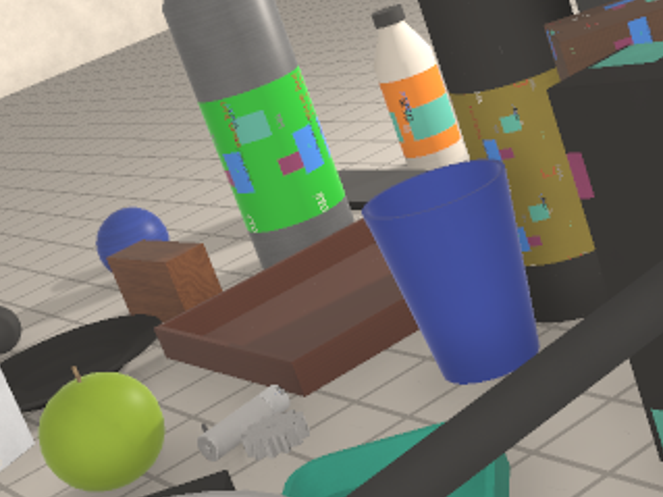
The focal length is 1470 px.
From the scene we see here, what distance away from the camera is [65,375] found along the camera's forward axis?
3.813ft

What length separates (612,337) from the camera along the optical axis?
1.722 ft

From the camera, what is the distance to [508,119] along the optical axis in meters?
0.876

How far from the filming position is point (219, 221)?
148.9 cm

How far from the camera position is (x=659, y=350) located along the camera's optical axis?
0.666 metres

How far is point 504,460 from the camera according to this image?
74.0 centimetres

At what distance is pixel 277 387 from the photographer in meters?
0.932

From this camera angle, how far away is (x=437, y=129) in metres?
1.380

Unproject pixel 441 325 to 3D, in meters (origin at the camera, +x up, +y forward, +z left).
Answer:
(-0.045, 0.861, -0.065)

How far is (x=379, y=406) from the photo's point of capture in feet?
2.923
